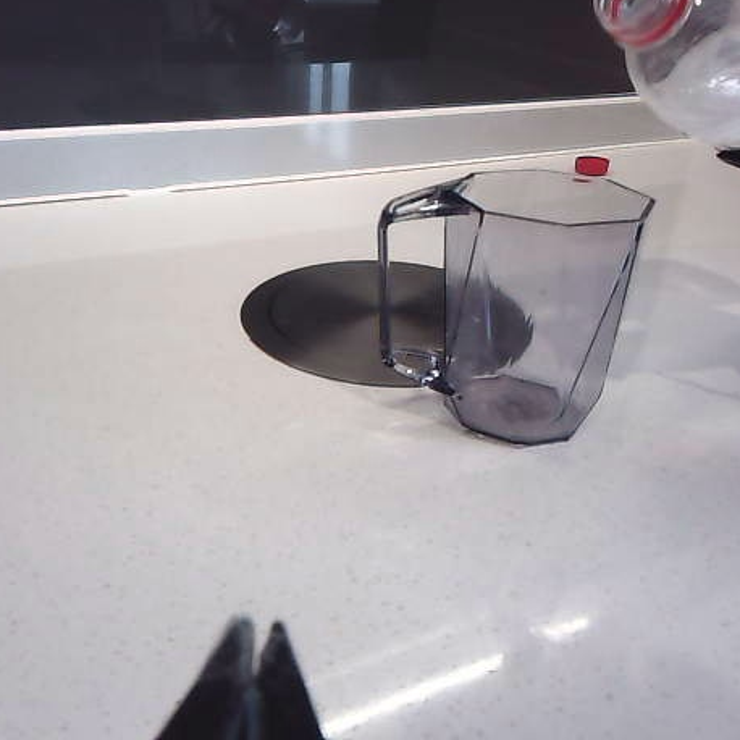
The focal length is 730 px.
How much reach is still needed along the approach axis to get level with the disc @ (320,315)? Use a full sentence. -> Only counting the approach direction, the disc @ (320,315) is forward of the fingertip plane by 32.2 cm.
